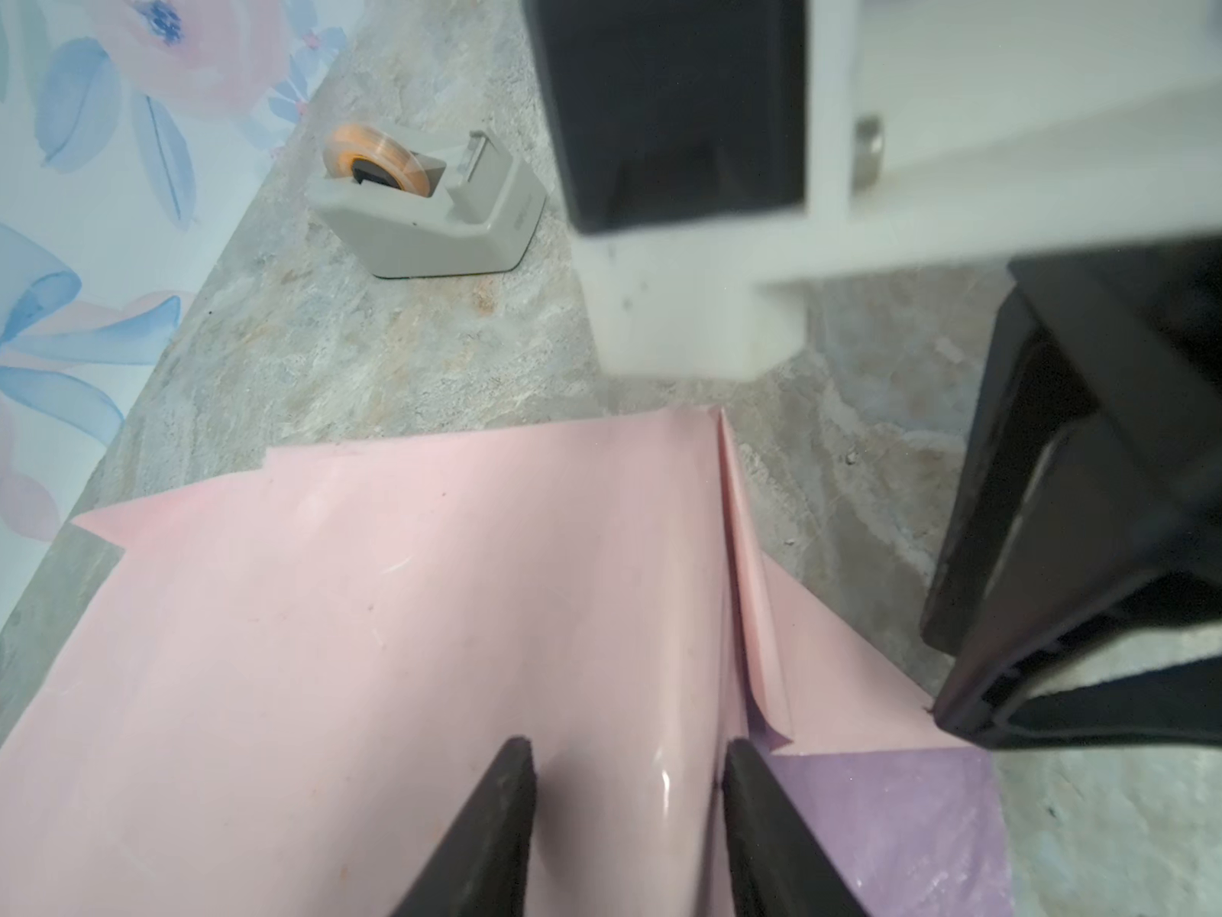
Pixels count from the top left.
Measured from the camera, the tape roll is 25 cm away.
The z-distance from the camera to the wrapping paper located at x=357, y=609 is 13 cm.
A string stretched from the tape dispenser located at x=433, y=202 to the tape roll located at x=357, y=144 would measure 4 cm.
The camera is separated from the tape dispenser by 25 cm.
Measured end to end, the tape dispenser is approximately 12 cm.
